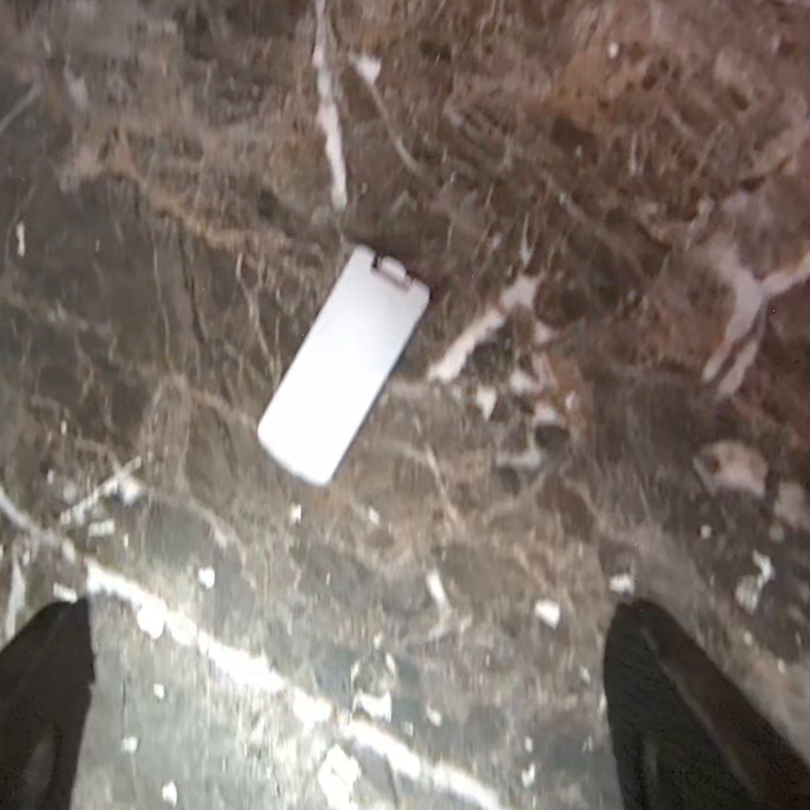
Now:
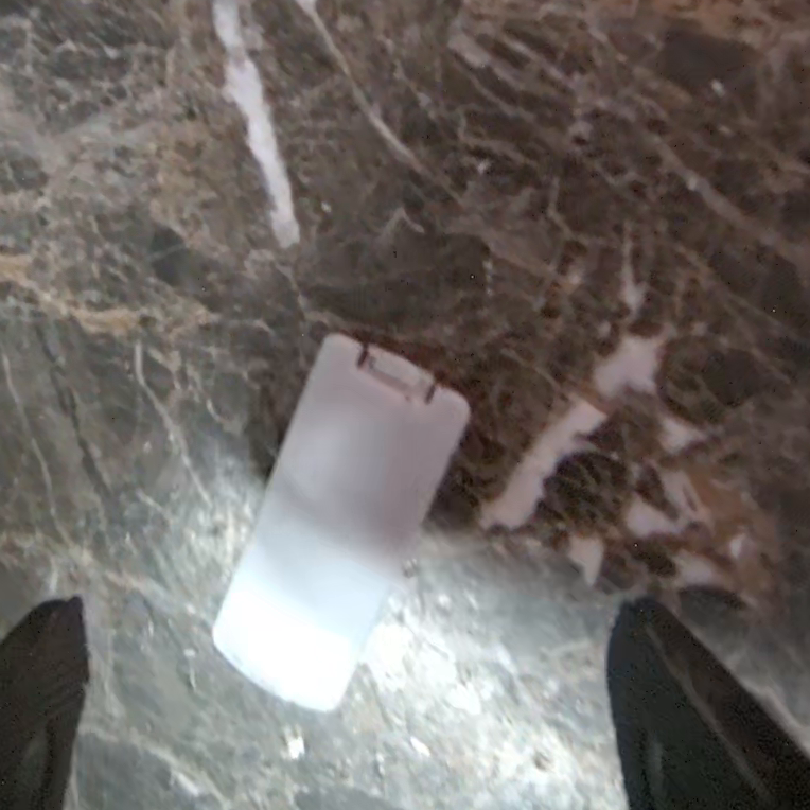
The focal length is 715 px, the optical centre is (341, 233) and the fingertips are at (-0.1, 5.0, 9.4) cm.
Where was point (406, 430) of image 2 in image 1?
[392, 306]
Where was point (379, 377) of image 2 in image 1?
[382, 275]
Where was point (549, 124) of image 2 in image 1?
[491, 158]
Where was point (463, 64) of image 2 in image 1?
[449, 122]
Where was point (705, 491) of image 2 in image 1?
[555, 367]
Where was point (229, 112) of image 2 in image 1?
[317, 130]
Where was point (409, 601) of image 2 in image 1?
[378, 421]
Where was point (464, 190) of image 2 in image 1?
[442, 187]
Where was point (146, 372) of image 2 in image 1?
[242, 271]
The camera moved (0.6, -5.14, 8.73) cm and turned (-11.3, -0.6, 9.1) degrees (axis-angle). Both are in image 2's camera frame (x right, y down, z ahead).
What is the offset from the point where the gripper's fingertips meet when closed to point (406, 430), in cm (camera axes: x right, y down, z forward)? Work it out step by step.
In image 1: (392, 306)
Lens distortion: small
With the camera's turn undone = (392, 306) rotated by (11.3, 0.6, -9.1) degrees = (399, 156)
Parallax in y = 156 - 430 = -274 px
Pixels from centre = 156 - 233 = -77 px
Depth = (focal length · move down - pixels from centre · move ahead) / parallax = (715 · (-5.14) - (-77) · 8.73) / (-274) = (-3675.1 - (-672.21)) / (-274) = -3002.89 / (-274) = 11.0 cm
Right of the camera ≈ 1.0 cm
Down from the camera ≈ 2.8 cm
From the fingertips = (right, down, depth) - fingertips = (1.0, 2.8, 11.0) - (-0.1, 5.0, 9.4) = (1.1, -2.2, 1.6) cm
Between the fingers? no
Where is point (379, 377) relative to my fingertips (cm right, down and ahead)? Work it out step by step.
In image 1: (382, 275)
Lens distortion: small
With the camera's turn undone = (382, 275) rotated by (11.3, 0.6, -9.1) degrees = (385, 126)
Parallax in y = 126 - 377 = -251 px
Pixels from centre = 126 - 233 = -107 px
Depth = (focal length · move down - pixels from centre · move ahead) / parallax = (715 · (-5.14) - (-107) · 8.73) / (-251) = (-3675.1 - (-934.11)) / (-251) = -2740.99 / (-251) = 10.9 cm
Right of the camera = (x - centre x) · depth / focal length = (379 - 341) · 10.9 / 715 = 0.6 cm
Down from the camera = (y - centre y) · depth / focal length = (377 - 233) · 10.9 / 715 = 2.2 cm
From the fingertips = (right, down, depth) - fingertips = (0.6, 2.2, 10.9) - (-0.1, 5.0, 9.4) = (0.7, -2.8, 1.5) cm
Between the fingers? no
